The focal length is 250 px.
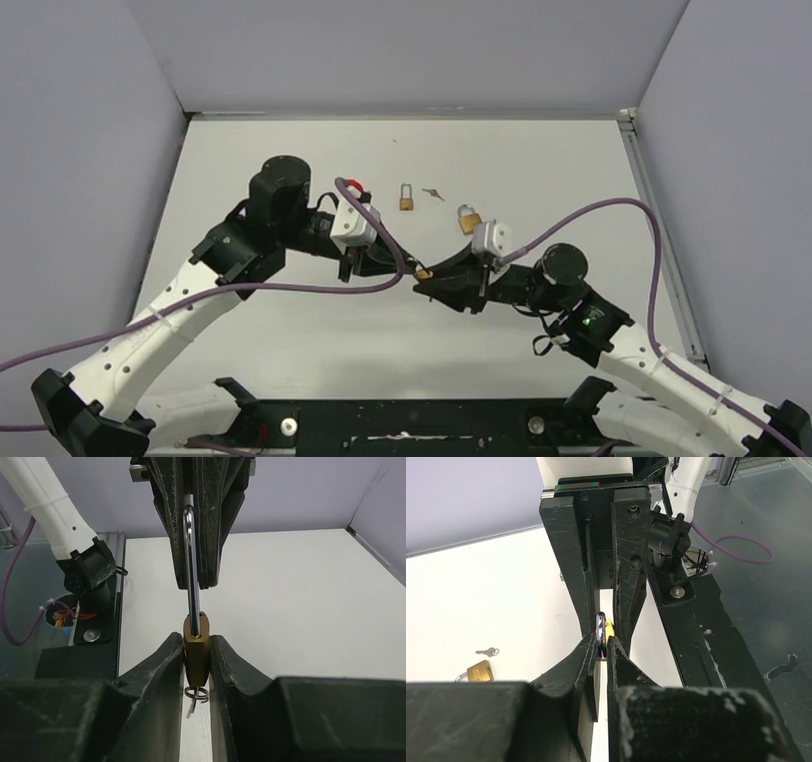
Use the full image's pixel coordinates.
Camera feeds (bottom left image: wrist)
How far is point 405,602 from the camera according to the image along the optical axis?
0.59 m

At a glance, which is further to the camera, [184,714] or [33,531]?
[33,531]

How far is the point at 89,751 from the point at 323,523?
0.94 meters

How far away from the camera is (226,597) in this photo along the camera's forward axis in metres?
0.57

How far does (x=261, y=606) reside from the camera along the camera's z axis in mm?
555

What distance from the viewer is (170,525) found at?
0.353 feet

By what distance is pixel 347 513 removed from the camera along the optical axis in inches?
31.64

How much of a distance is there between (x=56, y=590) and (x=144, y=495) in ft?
1.08

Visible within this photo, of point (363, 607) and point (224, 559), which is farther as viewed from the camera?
point (224, 559)

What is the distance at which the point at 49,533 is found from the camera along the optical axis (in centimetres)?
38.3

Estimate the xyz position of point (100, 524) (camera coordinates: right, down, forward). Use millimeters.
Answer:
(-287, -236, 705)

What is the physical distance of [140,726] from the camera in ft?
0.15

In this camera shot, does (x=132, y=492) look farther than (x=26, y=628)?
Yes

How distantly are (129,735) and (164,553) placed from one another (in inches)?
25.97

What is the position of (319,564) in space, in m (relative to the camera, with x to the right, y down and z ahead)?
(0.321, -0.118, 0.674)

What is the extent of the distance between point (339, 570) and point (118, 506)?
620 millimetres

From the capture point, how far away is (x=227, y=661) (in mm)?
96

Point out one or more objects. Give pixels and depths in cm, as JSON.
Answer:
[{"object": "brass padlock", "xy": [196, 639], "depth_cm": 11.5}, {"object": "worktop", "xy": [304, 603], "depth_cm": 56.7}]
